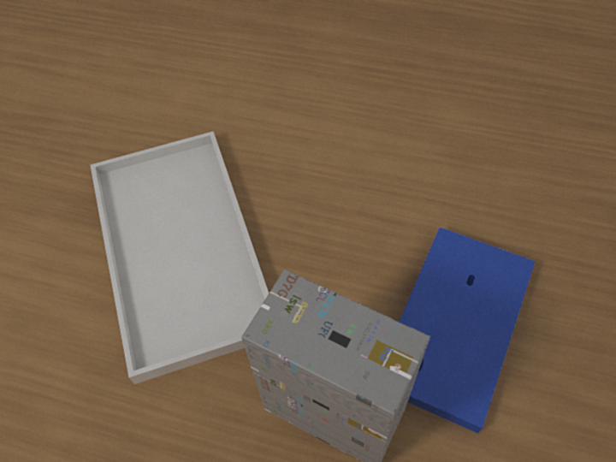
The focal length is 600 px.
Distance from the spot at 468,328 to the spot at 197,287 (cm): 21.0
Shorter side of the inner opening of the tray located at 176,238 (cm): 10.5
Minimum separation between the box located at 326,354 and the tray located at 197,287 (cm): 1.9
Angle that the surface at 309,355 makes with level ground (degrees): 0
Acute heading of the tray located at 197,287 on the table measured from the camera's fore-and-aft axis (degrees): 16
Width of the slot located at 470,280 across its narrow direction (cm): 0.5
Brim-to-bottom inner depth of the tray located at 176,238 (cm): 1.1
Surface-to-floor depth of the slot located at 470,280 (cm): 0.7
